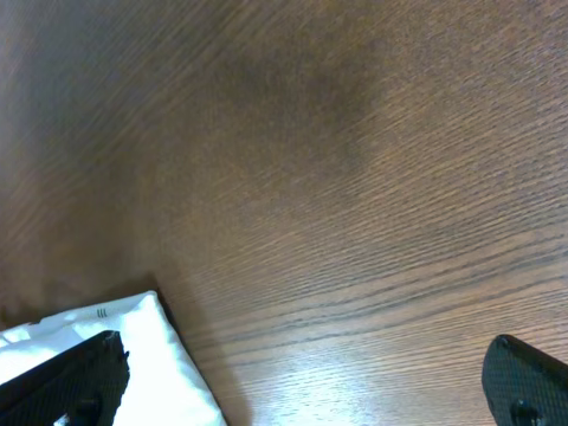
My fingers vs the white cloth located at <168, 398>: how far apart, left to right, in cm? left 11.1 centimetres
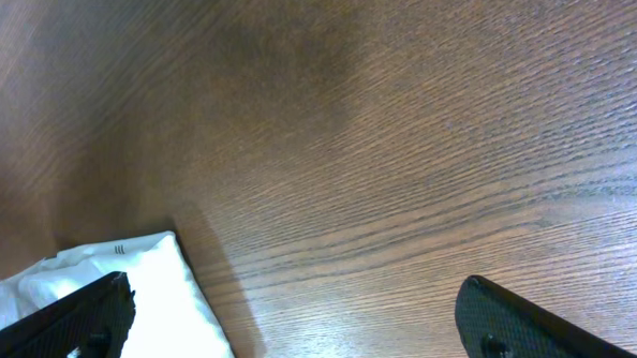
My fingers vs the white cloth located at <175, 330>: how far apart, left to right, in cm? left 9.9 centimetres
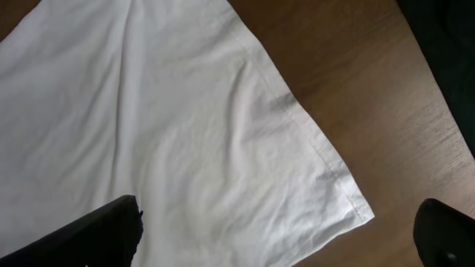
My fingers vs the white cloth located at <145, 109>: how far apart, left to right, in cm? left 16.2 centimetres
